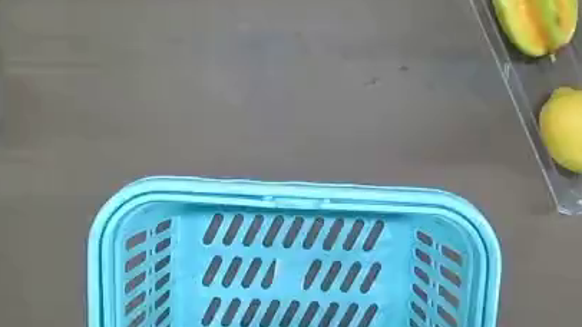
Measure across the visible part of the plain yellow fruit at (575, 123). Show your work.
Real span ~ 8.2 cm
Opposite edges: (575, 89), (575, 172)
Span in the image = 172 - 89 = 83 px
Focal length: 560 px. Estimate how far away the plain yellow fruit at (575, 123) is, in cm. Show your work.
Depth = focal length * real span / span in the image = 560 * 8.2 / 83 = 55.3 cm
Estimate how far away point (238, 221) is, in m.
0.605
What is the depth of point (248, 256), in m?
0.611
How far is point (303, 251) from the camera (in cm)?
61.0
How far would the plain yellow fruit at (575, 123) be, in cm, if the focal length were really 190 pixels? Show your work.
Depth = focal length * real span / span in the image = 190 * 8.2 / 83 = 18.8 cm
